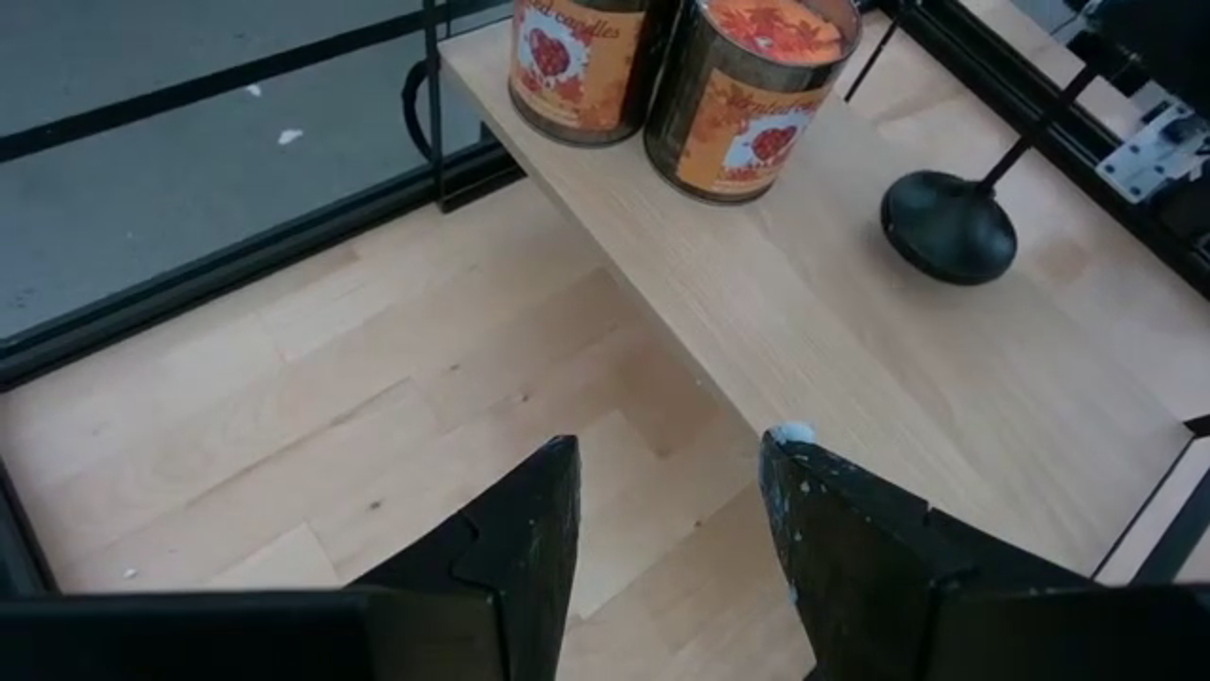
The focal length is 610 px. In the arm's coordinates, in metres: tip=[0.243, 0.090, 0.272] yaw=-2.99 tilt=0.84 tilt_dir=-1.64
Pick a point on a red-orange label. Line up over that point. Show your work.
Red-orange label: pixel (573, 40)
Going straight down, the gripper lands at: (515, 593)
Offset right in the image ~ -0.008 m (measured in the arm's xy plane; from this camera angle, the point appears right of the landing spot)
Offset up in the image ~ 0.204 m
Image right, in the arm's axes = (cos(yaw), sin(yaw)) = (cos(-2.99), sin(-2.99)) = (-0.989, -0.151)
Image up, in the arm's axes = (-sin(yaw), cos(yaw)) = (0.151, -0.989)
Move = offset right * image right + offset up * image up = -0.008 * (-0.989, -0.151) + 0.204 * (0.151, -0.989) = (0.039, -0.201) m
Goal = tip + move = (0.243, 0.090) + (0.039, -0.201) = (0.282, -0.111) m
Length of the move = sqrt(0.039**2 + (-0.201)**2) = 0.205 m
Lined up before the move (within 0.02 m)? 0.205 >= 0.02, so no
